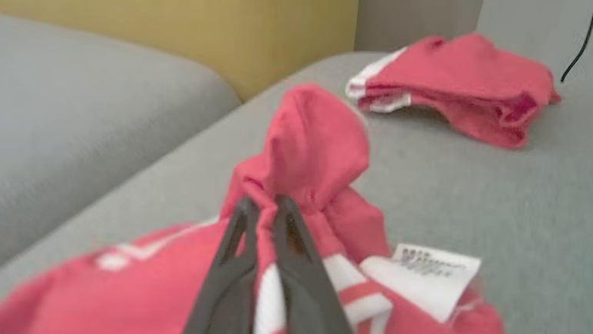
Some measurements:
the spot at (181, 149) depth estimate: 14 in
the spot at (19, 180) to the spot at (569, 235) dist: 18 in
more remote of the spot at (411, 124) and the spot at (53, 126): the spot at (53, 126)
camera-to-spot at (569, 235) distance: 9 in
the spot at (19, 180) camera depth: 14 in
distant one of the spot at (81, 18), the spot at (466, 109): the spot at (81, 18)
spatial distance the spot at (181, 149) to the spot at (411, 124): 8 in
